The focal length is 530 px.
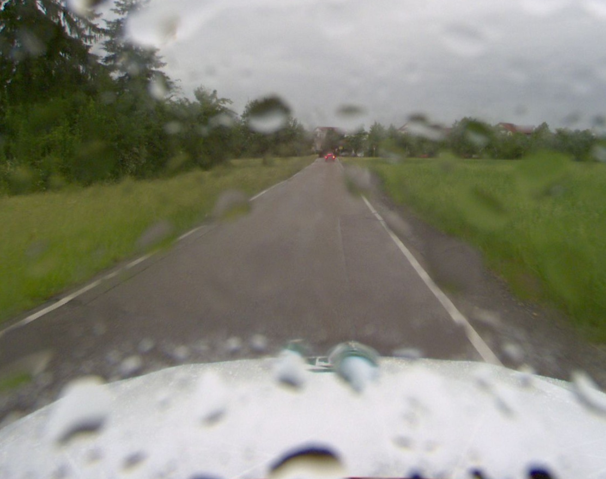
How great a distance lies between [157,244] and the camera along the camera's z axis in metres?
10.4

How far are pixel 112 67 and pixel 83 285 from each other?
29339 mm

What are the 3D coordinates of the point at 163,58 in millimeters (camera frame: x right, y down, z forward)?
(-10029, -12774, 36769)

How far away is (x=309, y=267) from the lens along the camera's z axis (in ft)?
24.8

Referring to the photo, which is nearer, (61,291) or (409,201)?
(61,291)

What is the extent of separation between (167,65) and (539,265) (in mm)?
35121

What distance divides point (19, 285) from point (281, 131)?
186 ft

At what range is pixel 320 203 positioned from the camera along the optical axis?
17266 millimetres

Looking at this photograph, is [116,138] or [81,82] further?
[81,82]

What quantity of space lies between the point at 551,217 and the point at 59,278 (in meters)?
6.95

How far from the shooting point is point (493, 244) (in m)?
8.71

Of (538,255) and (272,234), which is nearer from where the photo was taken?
(538,255)

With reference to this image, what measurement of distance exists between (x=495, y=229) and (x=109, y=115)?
2600 cm

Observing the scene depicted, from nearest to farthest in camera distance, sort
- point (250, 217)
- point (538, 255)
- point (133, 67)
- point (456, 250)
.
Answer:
point (538, 255) < point (456, 250) < point (250, 217) < point (133, 67)

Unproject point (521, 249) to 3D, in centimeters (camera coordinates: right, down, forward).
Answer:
(308, 13, 745)

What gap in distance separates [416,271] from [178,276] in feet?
10.3

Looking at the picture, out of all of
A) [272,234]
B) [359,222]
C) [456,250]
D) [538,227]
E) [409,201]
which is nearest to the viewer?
[538,227]

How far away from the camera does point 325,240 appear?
978 cm

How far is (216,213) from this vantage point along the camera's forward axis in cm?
1540

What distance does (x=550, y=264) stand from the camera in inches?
245

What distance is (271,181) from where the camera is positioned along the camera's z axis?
3029 cm

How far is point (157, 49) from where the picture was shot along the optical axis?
37.1 m

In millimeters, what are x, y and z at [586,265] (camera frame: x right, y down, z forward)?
(3101, 272, 5783)
